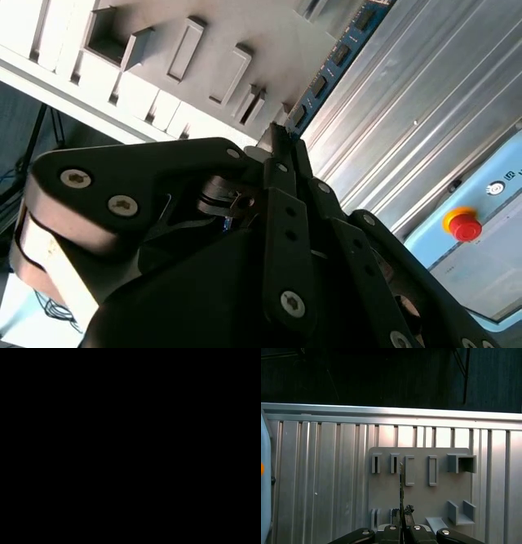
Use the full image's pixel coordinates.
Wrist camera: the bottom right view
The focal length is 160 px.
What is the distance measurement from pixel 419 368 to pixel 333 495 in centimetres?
113.5

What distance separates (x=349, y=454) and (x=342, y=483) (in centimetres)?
6.1

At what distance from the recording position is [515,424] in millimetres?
340

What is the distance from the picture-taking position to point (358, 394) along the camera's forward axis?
45.45 inches

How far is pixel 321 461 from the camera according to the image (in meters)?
0.329

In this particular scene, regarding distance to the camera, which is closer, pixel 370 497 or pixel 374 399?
pixel 370 497

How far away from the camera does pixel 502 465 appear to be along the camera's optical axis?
0.336 metres

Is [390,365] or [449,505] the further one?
[390,365]

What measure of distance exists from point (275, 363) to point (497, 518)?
1.527 m

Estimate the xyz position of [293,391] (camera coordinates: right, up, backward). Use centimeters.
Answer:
(-70.4, 40.4, -114.9)

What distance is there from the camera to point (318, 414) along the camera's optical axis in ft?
1.099

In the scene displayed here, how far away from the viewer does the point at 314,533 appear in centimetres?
32.6

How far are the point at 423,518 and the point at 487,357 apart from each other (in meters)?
1.379

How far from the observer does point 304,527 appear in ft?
1.070

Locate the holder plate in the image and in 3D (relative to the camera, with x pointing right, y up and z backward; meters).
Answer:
[440,495], at (0.101, -0.095, -0.326)

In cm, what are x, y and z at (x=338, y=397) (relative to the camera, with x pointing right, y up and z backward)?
(-37.1, 36.1, -115.1)

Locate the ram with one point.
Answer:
(402, 486)

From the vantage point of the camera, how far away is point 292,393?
3.768ft
